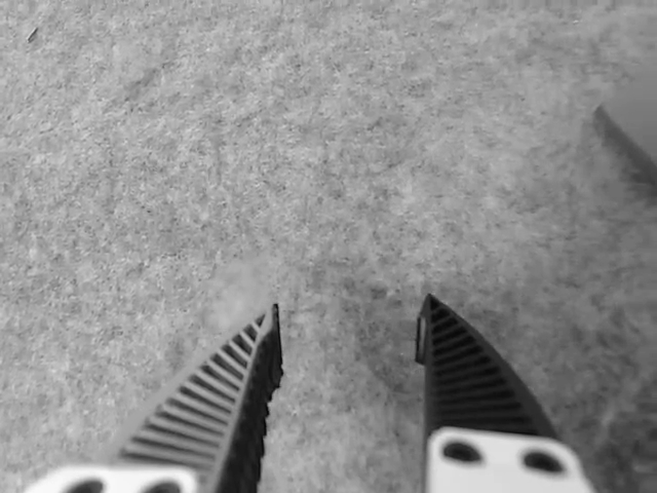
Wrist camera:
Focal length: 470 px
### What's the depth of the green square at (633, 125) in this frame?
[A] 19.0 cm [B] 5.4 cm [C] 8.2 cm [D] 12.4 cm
[D] 12.4 cm

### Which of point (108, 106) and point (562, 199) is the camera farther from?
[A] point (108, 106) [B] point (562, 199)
[A] point (108, 106)

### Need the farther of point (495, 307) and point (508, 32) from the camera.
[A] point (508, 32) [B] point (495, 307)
[A] point (508, 32)

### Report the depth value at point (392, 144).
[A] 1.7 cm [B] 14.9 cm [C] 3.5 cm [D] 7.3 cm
[B] 14.9 cm

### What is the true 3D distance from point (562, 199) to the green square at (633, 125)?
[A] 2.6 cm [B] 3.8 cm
[A] 2.6 cm

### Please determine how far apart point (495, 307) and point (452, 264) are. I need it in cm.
1.7 cm

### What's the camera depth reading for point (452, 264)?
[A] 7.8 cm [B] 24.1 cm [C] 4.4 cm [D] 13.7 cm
[D] 13.7 cm

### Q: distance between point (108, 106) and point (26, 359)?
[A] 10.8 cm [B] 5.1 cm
[A] 10.8 cm

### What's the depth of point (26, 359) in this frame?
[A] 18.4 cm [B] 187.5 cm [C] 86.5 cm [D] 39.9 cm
[A] 18.4 cm

